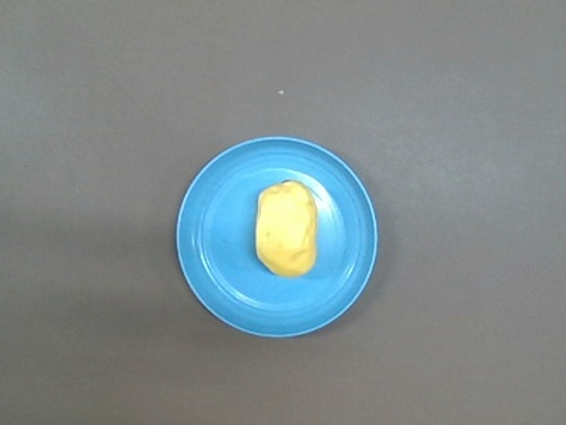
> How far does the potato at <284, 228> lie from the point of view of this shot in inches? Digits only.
20.1
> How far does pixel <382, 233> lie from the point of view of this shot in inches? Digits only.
21.9
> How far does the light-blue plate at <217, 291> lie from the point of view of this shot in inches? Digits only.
21.9
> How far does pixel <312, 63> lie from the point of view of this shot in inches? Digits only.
21.9
